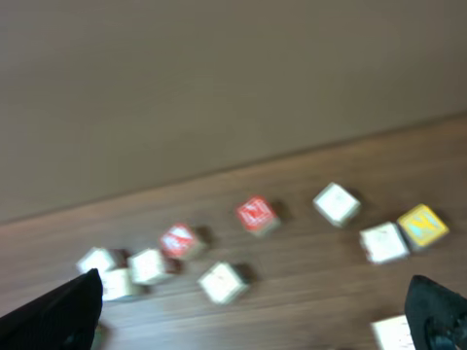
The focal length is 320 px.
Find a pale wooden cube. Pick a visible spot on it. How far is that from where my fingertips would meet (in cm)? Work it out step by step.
Where the fingertips would meet: at (253, 290), depth ≈ 9.5 cm
Pale wooden cube: at (223, 285), depth ≈ 31.8 cm
Forward = object depth - fingertip depth = 31.8 - 9.5 = 22.3 cm
Right of the fingertips ≈ -3.1 cm
Down from the fingertips ≈ 7.7 cm
Distance = √(forward² + right² + down²) = √(22.3² + (-3.1)² + 7.7²) = 23.8 cm
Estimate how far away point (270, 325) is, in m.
0.319
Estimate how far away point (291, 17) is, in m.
0.217
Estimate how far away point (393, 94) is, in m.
0.315
